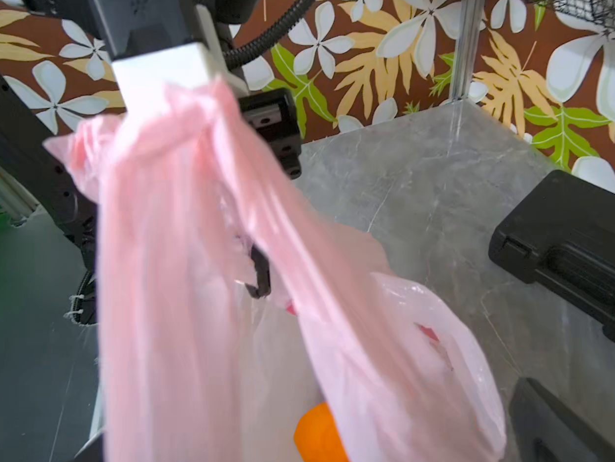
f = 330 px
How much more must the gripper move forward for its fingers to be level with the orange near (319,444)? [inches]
About 5.0 in
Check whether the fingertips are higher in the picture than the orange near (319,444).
Yes
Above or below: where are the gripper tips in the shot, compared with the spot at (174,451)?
Above
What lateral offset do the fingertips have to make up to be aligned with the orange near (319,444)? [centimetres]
Left: 3.0 cm
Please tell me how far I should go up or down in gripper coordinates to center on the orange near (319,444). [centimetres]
Down: 24.3 cm
